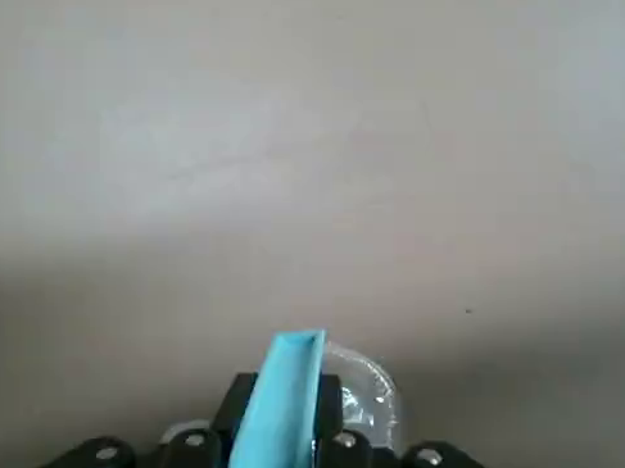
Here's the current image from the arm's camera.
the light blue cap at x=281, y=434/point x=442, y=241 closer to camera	the light blue cap at x=281, y=434
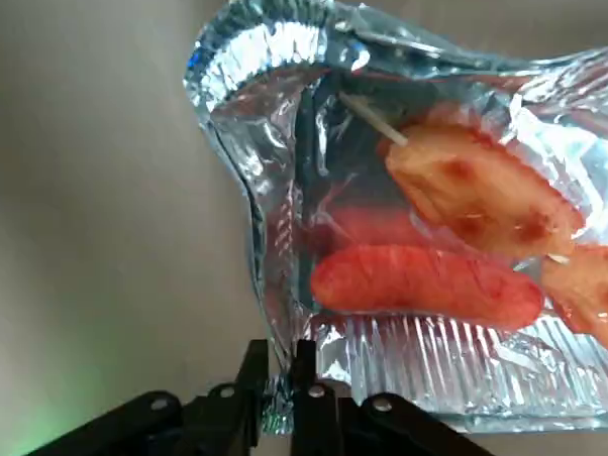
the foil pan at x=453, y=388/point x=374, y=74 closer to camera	point x=374, y=74
